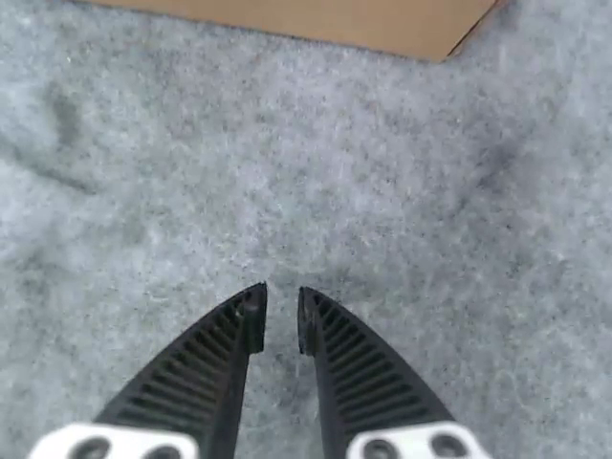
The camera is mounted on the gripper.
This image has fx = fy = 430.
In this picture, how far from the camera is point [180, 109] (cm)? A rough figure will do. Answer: The depth is 17 cm.
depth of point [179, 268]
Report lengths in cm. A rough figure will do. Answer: It's about 16 cm away.
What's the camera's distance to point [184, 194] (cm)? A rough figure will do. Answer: 17 cm.
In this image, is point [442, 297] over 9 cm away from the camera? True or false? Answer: True
